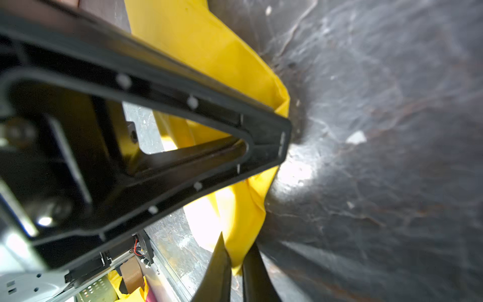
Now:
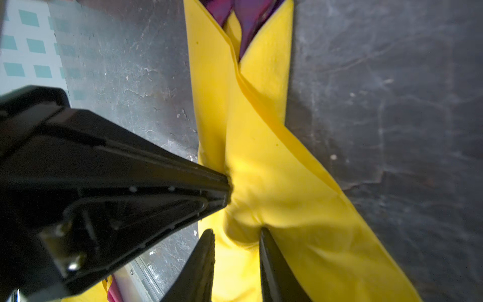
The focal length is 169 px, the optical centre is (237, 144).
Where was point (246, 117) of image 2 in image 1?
[178, 11]
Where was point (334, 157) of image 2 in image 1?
[269, 10]
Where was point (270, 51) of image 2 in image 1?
out of view
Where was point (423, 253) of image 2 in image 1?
[387, 65]
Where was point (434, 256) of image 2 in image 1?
[400, 60]
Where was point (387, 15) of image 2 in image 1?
out of view
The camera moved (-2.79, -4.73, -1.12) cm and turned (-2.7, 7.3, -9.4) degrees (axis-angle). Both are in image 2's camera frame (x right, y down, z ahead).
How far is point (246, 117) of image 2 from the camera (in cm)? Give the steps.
Match in image 1: (178, 11)
Lens distortion: small, but non-square pixels can throw off triangulation
Depth ≈ 7.6 cm
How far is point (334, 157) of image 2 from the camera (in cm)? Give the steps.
Match in image 1: (269, 10)
Lens distortion: small, but non-square pixels can throw off triangulation
Depth ≈ 6.6 cm
